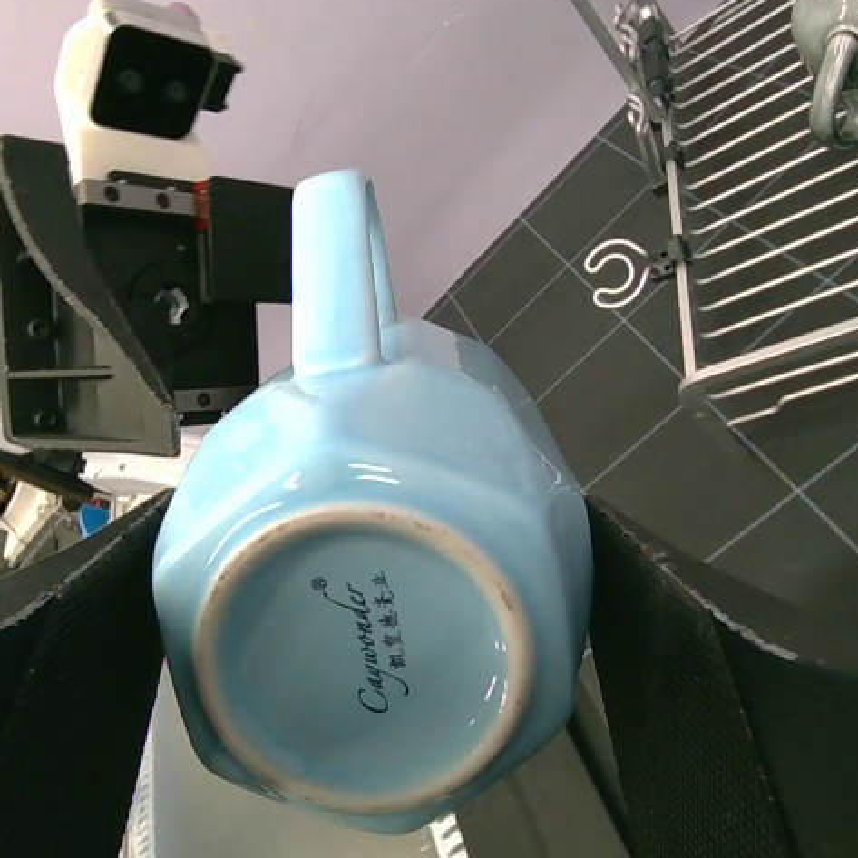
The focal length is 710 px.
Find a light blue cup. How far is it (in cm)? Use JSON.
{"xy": [374, 559], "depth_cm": 9.7}
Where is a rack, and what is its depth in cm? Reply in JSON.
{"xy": [820, 282], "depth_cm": 46.8}
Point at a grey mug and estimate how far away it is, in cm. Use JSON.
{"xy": [846, 28], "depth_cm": 39.5}
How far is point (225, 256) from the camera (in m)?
0.282
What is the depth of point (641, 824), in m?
0.110
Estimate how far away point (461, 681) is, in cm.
10.1
